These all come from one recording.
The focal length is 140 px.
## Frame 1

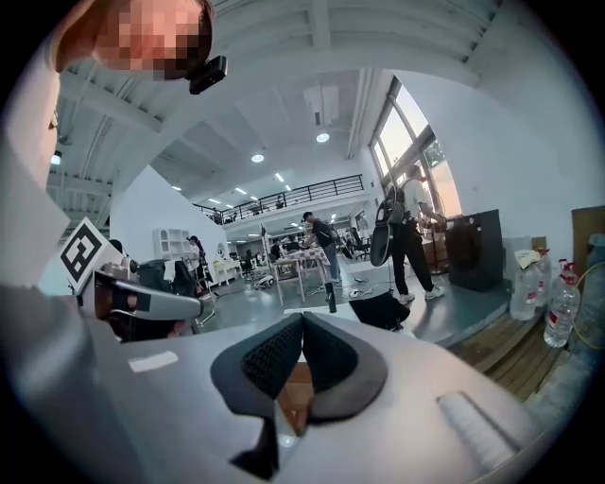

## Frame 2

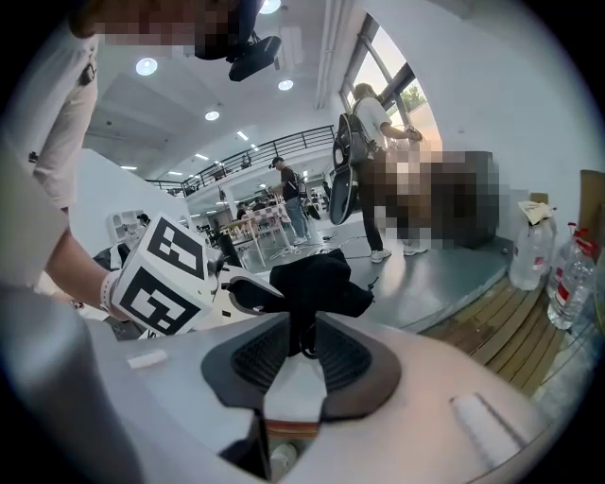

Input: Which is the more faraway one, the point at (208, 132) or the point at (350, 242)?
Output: the point at (208, 132)
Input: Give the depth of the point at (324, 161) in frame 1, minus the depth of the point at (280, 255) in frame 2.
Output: 13.3 feet
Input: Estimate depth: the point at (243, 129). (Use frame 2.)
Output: 15.8 feet
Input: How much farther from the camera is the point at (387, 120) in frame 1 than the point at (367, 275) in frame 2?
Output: 7.0 feet
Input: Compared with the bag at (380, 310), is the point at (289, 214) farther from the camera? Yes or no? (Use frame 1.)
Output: yes
